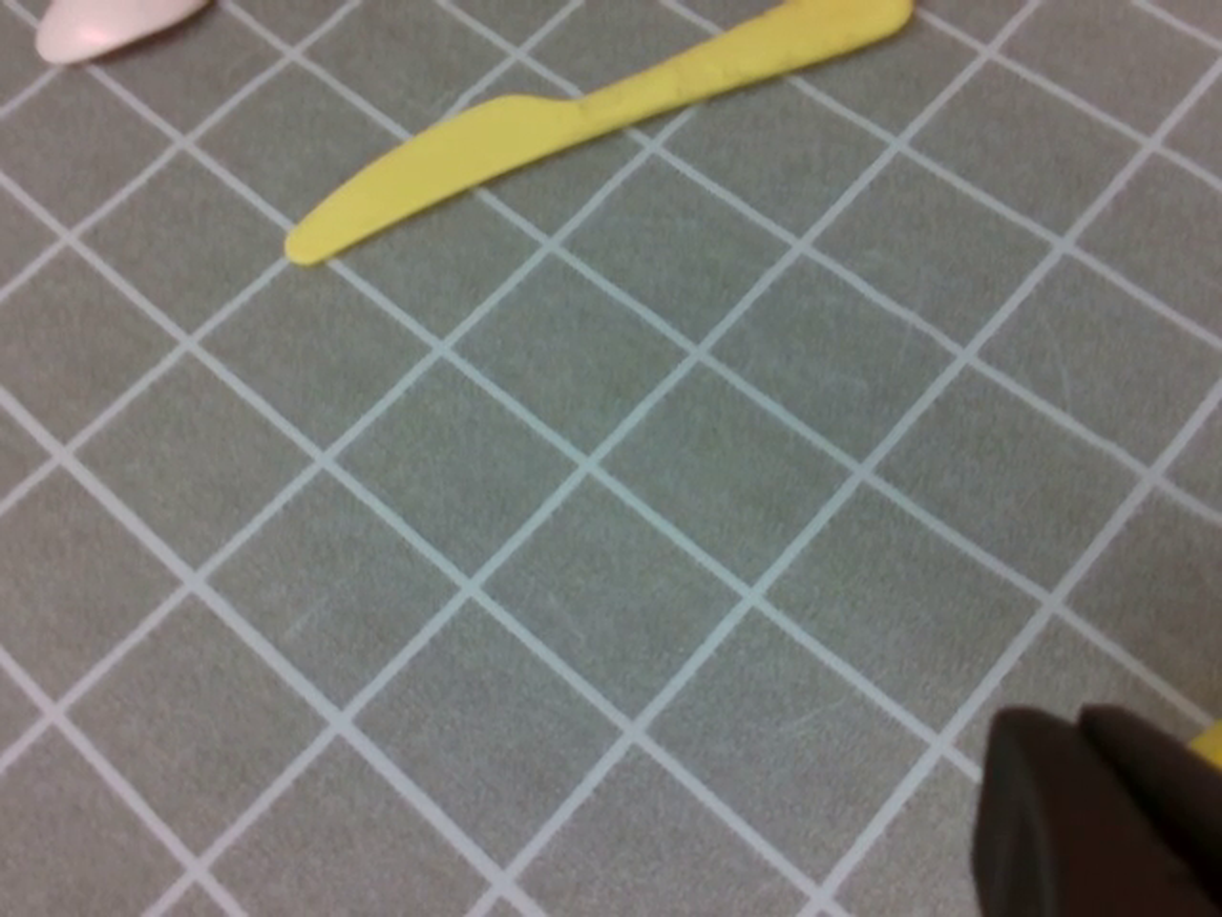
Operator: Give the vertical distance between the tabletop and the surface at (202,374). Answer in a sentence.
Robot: Its height is 0.0 centimeters.
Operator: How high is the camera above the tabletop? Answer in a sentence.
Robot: The camera is at 24.5 centimeters.
